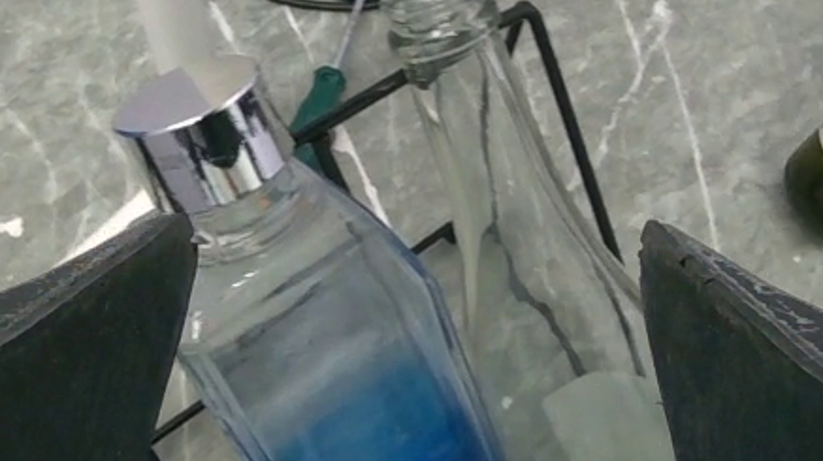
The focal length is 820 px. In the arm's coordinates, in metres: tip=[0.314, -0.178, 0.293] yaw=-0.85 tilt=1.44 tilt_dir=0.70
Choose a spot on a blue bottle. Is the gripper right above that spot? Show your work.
Blue bottle: at (319, 352)
Where the gripper would land: (388, 337)
Gap right in the image ≈ -0.016 m
Gap up in the image ≈ -0.006 m
Image right, in the arm's axes = (cos(yaw), sin(yaw)) = (cos(-0.85), sin(-0.85)) = (0.660, -0.751)
Image up, in the arm's axes = (-sin(yaw), cos(yaw)) = (0.751, 0.660)
Move = gap right * image right + gap up * image up = -0.016 * (0.660, -0.751) + (-0.006) * (0.751, 0.660) = (-0.015, 0.008) m
New position = tip + move = (0.314, -0.178) + (-0.015, 0.008) = (0.299, -0.170) m
Length of the move = sqrt((-0.015)^2 + 0.008^2) = 0.017 m
Lined up (within 0.02 m)? 0.017 < 0.02, so yes
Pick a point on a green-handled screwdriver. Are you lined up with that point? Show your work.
Green-handled screwdriver: at (324, 76)
Where the gripper would land: (388, 337)
Gap right in the image ≈ -0.031 m
Gap up in the image ≈ 0.212 m
Image right, in the arm's axes = (cos(yaw), sin(yaw)) = (cos(-0.85), sin(-0.85)) = (0.660, -0.751)
Image up, in the arm's axes = (-sin(yaw), cos(yaw)) = (0.751, 0.660)
Move = gap right * image right + gap up * image up = -0.031 * (0.660, -0.751) + 0.212 * (0.751, 0.660) = (0.139, 0.163) m
New position = tip + move = (0.314, -0.178) + (0.139, 0.163) = (0.453, -0.015) m
Length of the move = sqrt(0.139^2 + 0.163^2) = 0.214 m
Lined up (within 0.02 m)? 0.214 >= 0.02, so no
